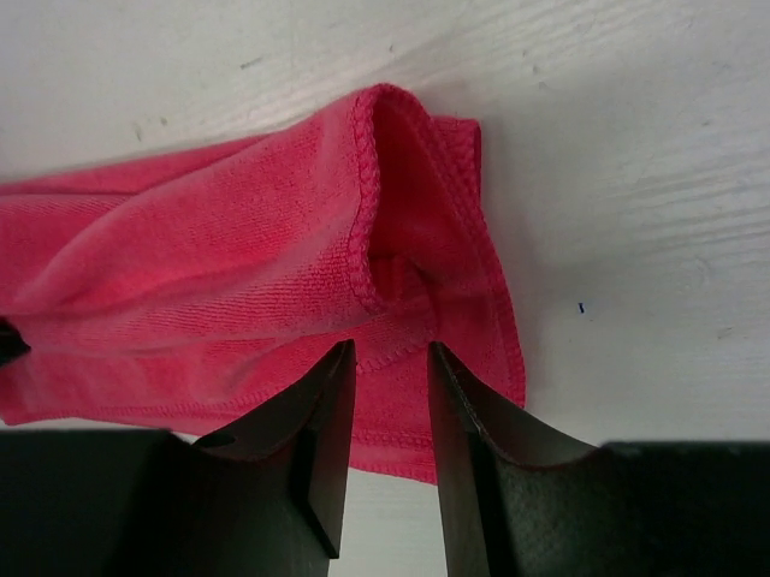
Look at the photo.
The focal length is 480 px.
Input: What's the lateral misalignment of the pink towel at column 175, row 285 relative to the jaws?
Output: 0.085 m left.
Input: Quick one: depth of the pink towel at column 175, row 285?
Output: 0.184 m.
